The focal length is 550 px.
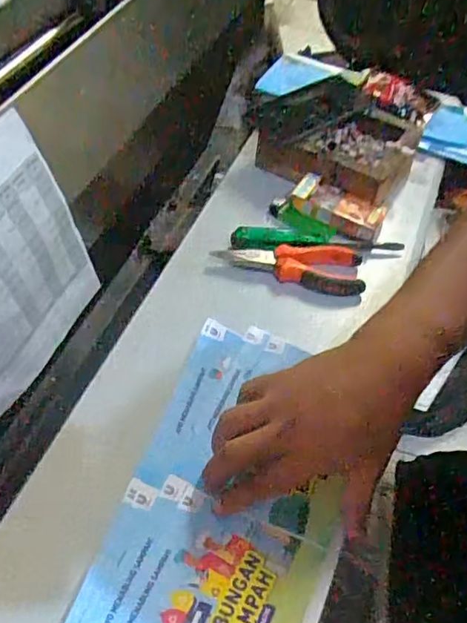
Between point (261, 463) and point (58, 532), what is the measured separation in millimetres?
155

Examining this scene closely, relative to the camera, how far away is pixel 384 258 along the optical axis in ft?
1.955

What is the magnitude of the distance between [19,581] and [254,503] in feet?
0.558

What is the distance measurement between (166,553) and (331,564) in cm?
11.2

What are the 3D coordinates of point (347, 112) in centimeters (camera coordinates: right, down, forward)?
(14.0, -23.8, 70.8)

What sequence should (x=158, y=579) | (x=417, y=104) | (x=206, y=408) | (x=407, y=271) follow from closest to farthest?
(x=158, y=579) → (x=206, y=408) → (x=407, y=271) → (x=417, y=104)

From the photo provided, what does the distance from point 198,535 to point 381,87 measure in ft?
2.092

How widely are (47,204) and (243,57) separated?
0.964 meters

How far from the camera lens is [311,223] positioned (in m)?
0.612

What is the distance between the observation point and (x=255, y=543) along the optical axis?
355 mm

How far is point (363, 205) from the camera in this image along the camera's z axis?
62.6 centimetres

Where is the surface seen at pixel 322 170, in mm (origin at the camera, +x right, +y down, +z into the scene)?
(102, -154, 645)

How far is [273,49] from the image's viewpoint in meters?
1.524

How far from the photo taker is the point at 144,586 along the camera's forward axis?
328mm

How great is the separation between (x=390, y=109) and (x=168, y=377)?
1.557 feet

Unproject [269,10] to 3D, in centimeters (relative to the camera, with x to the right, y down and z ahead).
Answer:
(8.7, -68.8, 139.3)

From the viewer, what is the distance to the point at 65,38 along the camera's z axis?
0.611 metres

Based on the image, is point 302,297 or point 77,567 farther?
point 302,297

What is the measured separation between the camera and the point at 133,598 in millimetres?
323

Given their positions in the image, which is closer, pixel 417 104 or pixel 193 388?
pixel 193 388

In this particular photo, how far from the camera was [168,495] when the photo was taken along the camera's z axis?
37.1 centimetres

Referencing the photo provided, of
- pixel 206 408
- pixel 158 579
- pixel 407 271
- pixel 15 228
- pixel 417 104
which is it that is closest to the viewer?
pixel 158 579

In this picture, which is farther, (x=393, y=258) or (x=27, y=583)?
(x=393, y=258)
